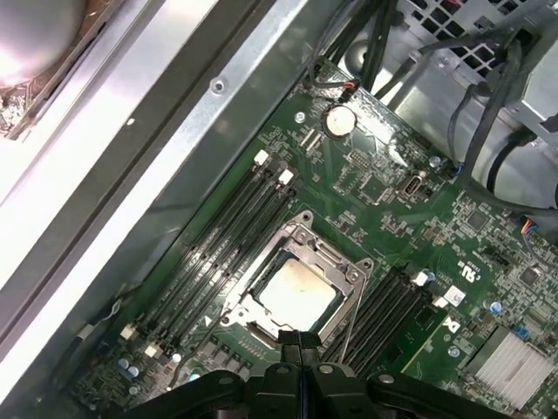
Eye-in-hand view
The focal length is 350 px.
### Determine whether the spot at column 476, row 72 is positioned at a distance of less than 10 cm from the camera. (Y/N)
N

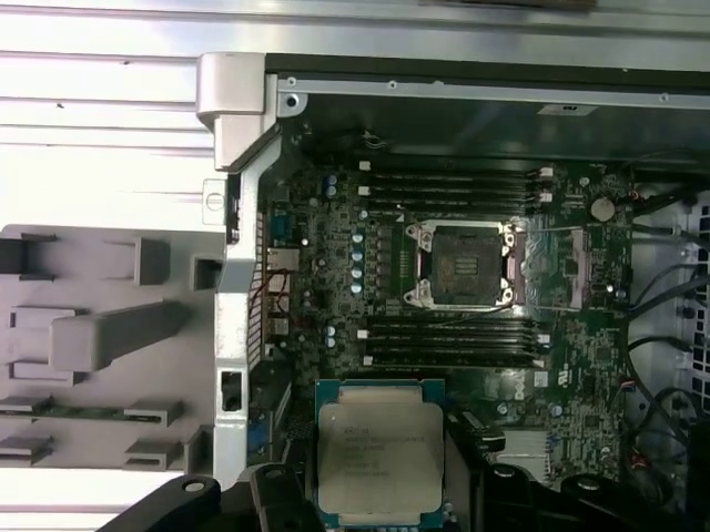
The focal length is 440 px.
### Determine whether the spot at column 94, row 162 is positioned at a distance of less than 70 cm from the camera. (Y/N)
Y

